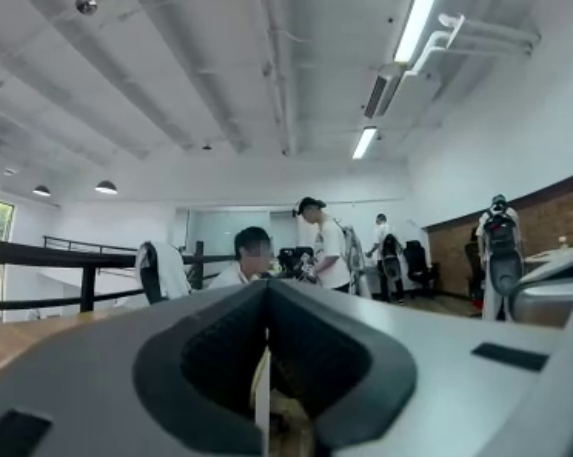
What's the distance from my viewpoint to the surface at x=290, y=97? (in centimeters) 312.7 centimeters
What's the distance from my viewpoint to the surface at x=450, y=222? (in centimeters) 411.2 centimeters
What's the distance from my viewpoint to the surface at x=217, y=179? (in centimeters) 548.3 centimeters
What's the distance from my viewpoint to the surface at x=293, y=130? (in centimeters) 413.2 centimeters
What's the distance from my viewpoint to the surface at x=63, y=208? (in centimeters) 530.8 centimeters
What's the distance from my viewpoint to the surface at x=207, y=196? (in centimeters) 548.1 centimeters
